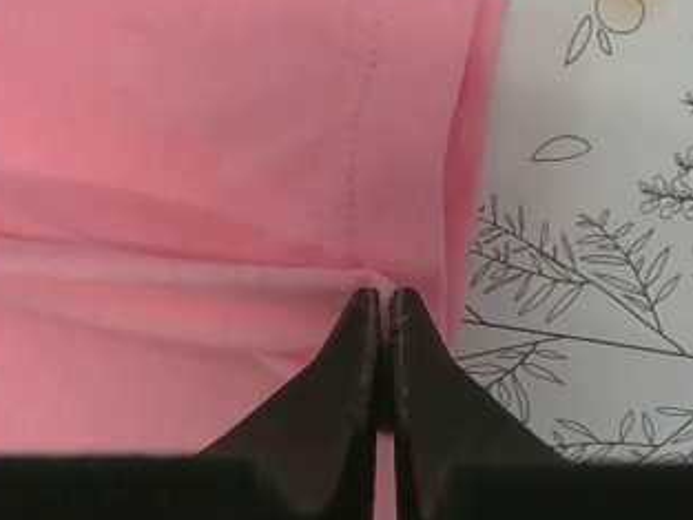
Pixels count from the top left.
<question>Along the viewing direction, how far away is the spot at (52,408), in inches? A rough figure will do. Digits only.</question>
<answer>7</answer>
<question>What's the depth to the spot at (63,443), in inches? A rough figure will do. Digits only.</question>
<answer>7</answer>
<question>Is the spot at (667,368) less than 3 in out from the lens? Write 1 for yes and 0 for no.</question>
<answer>0</answer>
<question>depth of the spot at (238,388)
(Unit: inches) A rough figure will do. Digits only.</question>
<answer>7</answer>
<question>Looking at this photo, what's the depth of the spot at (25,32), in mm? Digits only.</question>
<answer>173</answer>
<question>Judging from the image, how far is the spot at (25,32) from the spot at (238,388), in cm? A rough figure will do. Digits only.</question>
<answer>8</answer>
